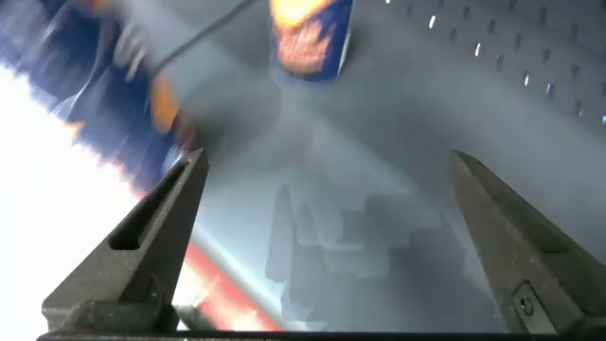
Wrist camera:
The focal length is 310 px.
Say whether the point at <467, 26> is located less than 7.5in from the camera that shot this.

No

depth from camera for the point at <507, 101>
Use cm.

29.3cm

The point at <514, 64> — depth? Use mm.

290mm

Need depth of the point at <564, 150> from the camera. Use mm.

275mm

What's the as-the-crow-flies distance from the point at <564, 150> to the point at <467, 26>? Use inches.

5.5in

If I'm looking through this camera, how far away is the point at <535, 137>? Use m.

0.278m

